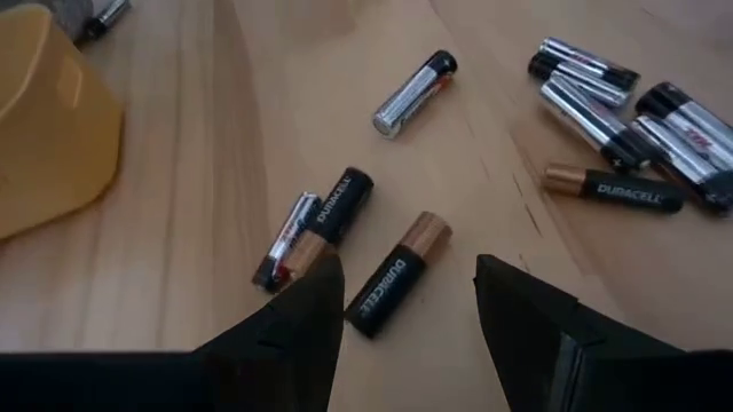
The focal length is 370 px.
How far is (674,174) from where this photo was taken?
129 millimetres

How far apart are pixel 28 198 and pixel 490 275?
0.670 feet

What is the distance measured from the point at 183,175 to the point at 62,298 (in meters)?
0.076

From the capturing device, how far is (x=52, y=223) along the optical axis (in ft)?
0.631

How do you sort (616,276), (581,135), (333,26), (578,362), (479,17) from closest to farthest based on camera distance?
(578,362), (616,276), (581,135), (479,17), (333,26)

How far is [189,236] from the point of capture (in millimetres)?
169

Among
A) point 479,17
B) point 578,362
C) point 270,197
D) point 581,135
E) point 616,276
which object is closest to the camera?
point 578,362

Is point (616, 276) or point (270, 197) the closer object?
point (616, 276)

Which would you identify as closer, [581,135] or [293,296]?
[293,296]

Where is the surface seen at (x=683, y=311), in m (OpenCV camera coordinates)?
(0.096, 0.031, 0.112)

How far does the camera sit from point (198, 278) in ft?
0.512

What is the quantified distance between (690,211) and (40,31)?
0.985 ft

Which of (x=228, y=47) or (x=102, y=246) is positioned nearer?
(x=102, y=246)

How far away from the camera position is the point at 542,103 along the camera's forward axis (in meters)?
0.163

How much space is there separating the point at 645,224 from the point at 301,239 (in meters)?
0.122

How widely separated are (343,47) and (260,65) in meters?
0.052

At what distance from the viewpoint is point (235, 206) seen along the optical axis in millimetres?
171

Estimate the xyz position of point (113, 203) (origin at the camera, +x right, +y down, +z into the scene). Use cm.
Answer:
(-13.2, -0.3, 19.0)

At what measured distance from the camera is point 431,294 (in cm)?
13.2

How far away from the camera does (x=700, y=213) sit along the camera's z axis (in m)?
0.125

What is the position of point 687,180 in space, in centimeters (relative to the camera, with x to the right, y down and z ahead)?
(10.8, -1.0, 12.4)

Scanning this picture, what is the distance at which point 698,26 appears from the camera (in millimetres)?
166

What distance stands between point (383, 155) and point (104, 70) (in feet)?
0.748
